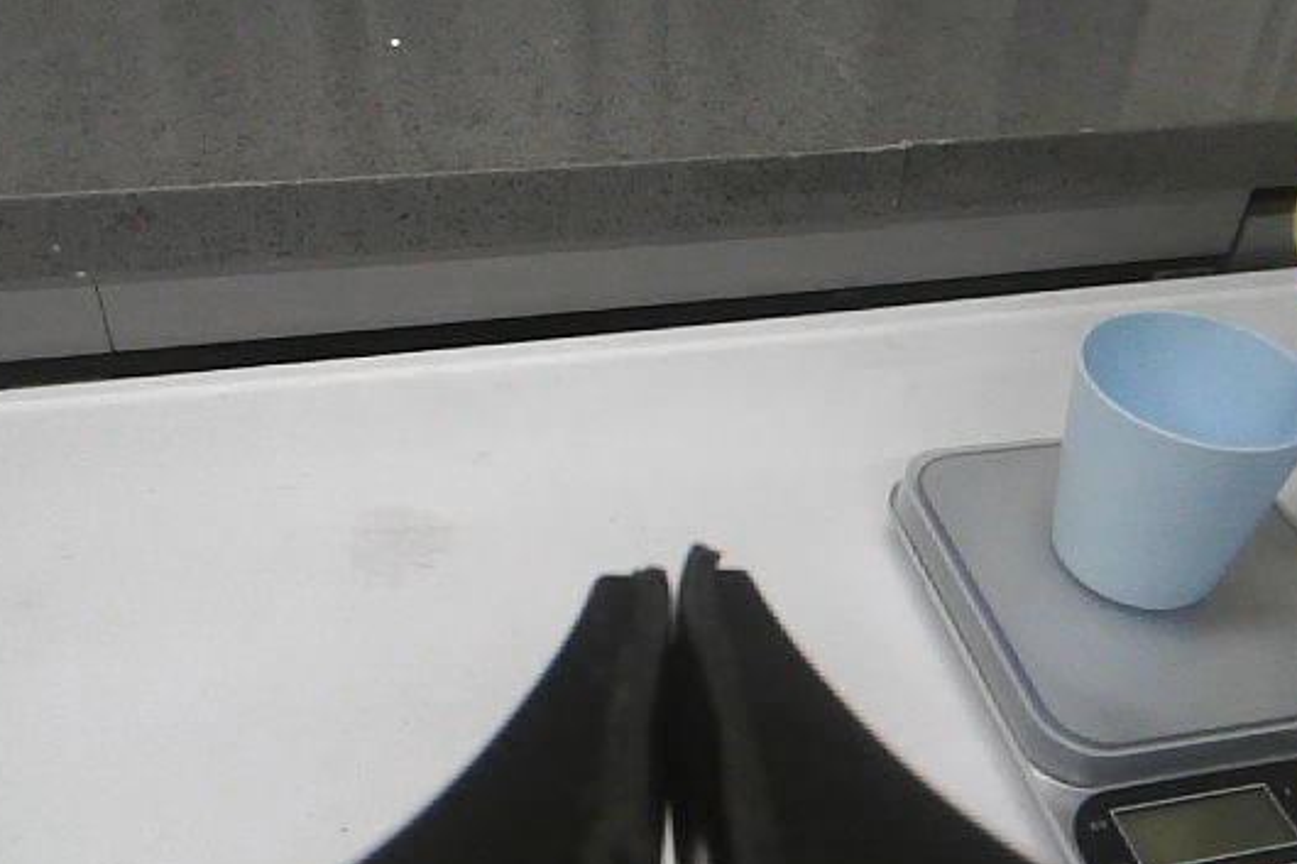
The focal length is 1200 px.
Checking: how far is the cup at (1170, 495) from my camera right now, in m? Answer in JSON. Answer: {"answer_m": 0.378}
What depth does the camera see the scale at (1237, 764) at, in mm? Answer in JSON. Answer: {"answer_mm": 388}
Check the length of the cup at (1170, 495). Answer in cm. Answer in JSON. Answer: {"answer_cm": 10.1}
